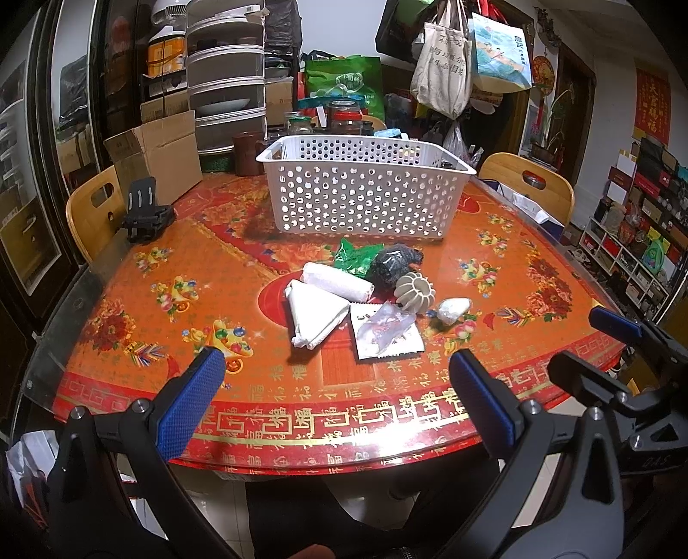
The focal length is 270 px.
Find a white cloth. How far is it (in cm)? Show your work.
Pixel: (328, 278)
Edge pixels: (303, 268), (370, 295)
Apparent span = sqrt((370 - 303)**2 + (295 - 268)**2) = 72 px
Real span ~ 8.1 cm
Distance from the camera = focal length * real span / apparent span = 270 * 8.1 / 72 = 30.4 cm
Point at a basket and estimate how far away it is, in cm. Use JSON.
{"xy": [357, 185], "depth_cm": 34.2}
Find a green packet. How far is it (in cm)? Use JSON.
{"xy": [354, 261], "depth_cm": 36.3}
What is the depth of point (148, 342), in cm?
23.8
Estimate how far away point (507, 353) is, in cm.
23.7
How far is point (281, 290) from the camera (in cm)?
31.4
